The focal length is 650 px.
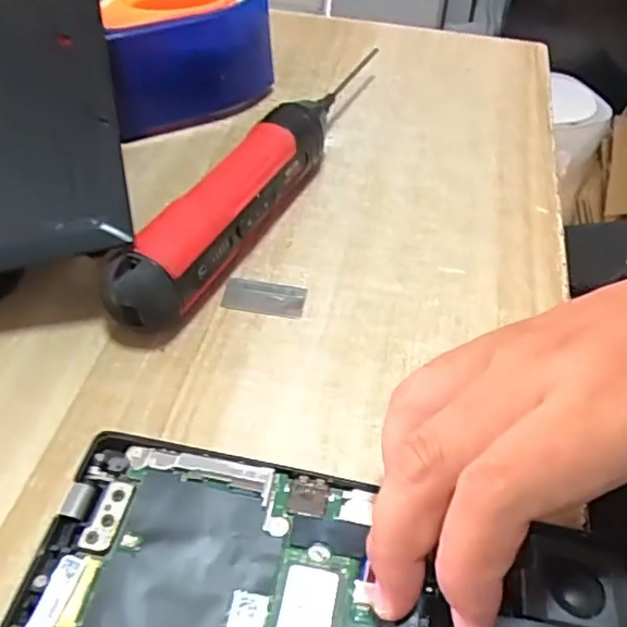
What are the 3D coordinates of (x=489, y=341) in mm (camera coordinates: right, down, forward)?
(57, 9, 208)

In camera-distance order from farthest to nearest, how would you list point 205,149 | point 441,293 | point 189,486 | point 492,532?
point 205,149, point 441,293, point 189,486, point 492,532

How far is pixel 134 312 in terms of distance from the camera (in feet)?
0.882

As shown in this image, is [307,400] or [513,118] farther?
[513,118]

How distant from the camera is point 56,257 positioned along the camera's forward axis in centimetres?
27.0

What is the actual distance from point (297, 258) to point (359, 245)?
0.034m

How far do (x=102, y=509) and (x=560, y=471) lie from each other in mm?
147

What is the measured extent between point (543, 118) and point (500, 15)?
1.168 metres

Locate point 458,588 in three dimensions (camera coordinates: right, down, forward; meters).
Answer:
(0.038, 0.072, 0.168)

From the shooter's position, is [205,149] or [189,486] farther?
[205,149]

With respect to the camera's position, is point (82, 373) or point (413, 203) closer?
point (82, 373)

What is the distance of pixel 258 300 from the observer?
1.009ft

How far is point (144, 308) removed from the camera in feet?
0.885

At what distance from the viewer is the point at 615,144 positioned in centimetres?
127.0

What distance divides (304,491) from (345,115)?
27.1 centimetres

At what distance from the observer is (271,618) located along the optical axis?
0.654 ft

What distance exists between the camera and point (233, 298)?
0.307 metres

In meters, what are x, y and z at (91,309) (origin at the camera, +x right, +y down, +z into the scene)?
(-0.102, -0.002, 0.296)

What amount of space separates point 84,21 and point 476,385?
29.1cm

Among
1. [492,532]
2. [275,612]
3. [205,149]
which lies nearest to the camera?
[492,532]

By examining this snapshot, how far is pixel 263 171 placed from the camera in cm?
31.8

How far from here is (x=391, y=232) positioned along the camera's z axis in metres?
0.343

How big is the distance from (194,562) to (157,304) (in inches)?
4.28
